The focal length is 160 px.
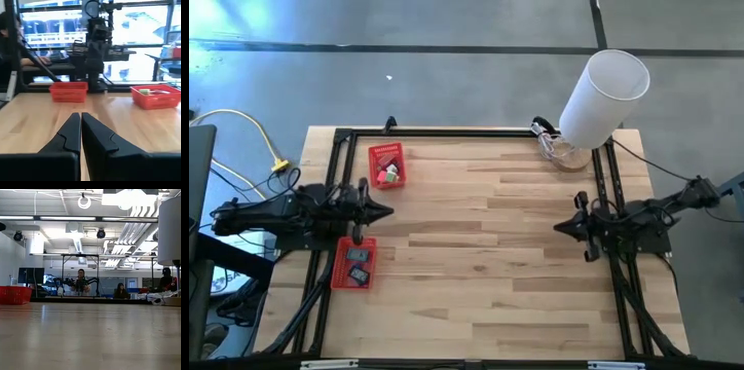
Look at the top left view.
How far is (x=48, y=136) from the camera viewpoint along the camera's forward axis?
416 mm

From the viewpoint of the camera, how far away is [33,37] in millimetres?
2965

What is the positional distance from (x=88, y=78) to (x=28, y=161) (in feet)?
2.443

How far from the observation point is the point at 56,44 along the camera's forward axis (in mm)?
3016

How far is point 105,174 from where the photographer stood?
0.062m

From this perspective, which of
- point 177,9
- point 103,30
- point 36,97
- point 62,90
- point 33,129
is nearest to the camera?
point 33,129

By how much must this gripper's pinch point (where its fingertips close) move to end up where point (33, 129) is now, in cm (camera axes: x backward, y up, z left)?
(-33.6, -9.2, 15.5)

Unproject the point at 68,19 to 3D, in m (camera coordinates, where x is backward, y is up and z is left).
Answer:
(-2.885, 1.274, 0.404)

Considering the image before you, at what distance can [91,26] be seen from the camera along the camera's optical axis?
62.8 centimetres

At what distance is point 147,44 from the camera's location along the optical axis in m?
3.417

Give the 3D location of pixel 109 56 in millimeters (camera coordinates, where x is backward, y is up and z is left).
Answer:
(-625, 127, -70)

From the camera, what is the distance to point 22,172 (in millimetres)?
35

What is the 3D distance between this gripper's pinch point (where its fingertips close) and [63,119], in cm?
40.8

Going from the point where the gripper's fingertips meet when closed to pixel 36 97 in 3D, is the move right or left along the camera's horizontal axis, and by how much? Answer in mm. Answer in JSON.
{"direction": "left", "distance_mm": 229}

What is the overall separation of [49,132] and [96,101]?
26.1 centimetres

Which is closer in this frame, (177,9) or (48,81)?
(48,81)

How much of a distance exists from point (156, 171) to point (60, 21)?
3.175 m

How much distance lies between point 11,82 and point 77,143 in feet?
2.416

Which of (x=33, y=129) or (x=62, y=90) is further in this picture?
(x=62, y=90)

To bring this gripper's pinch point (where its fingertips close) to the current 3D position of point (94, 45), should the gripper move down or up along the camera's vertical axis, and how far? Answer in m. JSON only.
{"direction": "up", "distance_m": 0.175}

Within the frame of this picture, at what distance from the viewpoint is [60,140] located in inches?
2.61

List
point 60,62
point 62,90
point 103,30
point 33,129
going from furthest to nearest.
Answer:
point 60,62 > point 62,90 > point 103,30 > point 33,129

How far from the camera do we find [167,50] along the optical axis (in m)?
2.713

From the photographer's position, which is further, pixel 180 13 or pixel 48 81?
pixel 180 13

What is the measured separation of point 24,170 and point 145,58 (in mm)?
3437

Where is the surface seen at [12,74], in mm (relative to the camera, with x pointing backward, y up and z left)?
(-715, 74, 360)

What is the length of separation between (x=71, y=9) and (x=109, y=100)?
2.668 meters
